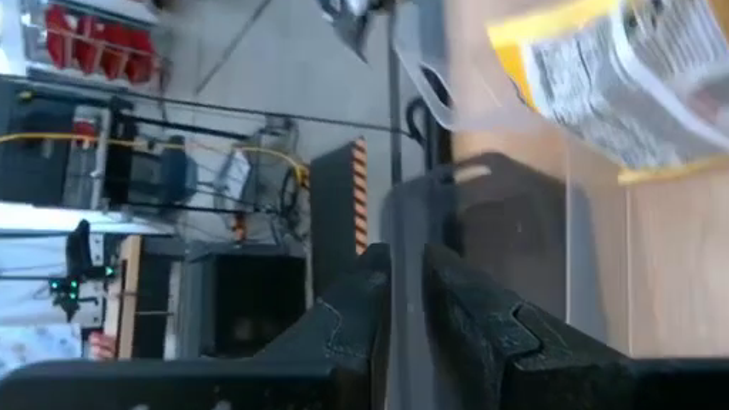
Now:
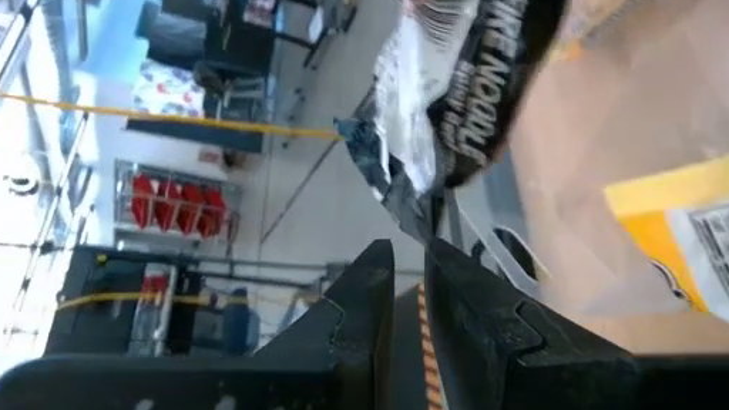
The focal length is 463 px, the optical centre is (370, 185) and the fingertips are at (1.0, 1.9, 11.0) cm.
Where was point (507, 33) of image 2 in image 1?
out of view
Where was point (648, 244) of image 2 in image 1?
[508, 65]
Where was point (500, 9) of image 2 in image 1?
out of view
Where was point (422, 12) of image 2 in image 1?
out of view
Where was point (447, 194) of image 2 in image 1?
[371, 15]
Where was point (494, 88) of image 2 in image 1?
out of view
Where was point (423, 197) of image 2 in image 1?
[357, 19]
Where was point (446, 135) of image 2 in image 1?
out of view
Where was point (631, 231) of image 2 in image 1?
[500, 56]
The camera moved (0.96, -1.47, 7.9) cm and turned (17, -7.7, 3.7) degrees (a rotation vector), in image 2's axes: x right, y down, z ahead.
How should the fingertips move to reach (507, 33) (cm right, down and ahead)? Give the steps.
Same point in image 1: out of view, so can't triangulate
Estimated depth ≈ 12.7 cm
Right of the camera = (x - centre x) × depth / focal length = (507 - 370) × 12.7 / 463 = 3.8 cm
Down from the camera = (y - centre y) × depth / focal length = (33 - 185) × 12.7 / 463 = -4.2 cm
From the fingertips = (right, down, depth) - fingertips = (3.8, -4.2, 12.7) - (1.0, 1.9, 11.0) = (2.8, -6.1, 1.7) cm
If I closed now, would that point be between the fingertips? no
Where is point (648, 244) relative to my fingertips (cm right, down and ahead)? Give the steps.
Same point in image 1: (508, 65)
Lens distortion: small
With the camera's turn undone = (508, 65) rotated by (-17, 7.7, -3.7) degrees = (569, 192)
Disparity in x = 569 - 648 = -79 px
Pixels from centre = 569 - 370 = 199 px
Depth = (focal length × move right - pixels from centre × move ahead) / disparity = (463 × 0.96 - 199 × 7.9) / (-79) = (444.48 - 1572.1) / (-79) = -1127.62 / (-79) = 14.3 cm
Right of the camera = (x - centre x) × depth / focal length = (648 - 370) × 14.3 / 463 = 8.6 cm
Down from the camera = (y - centre y) × depth / focal length = (244 - 185) × 14.3 / 463 = 1.8 cm
From the fingertips = (right, down, depth) - fingertips = (8.6, 1.8, 14.3) - (1.0, 1.9, 11.0) = (7.6, -0.1, 3.3) cm
If I closed now, would that point be between the fingertips? no
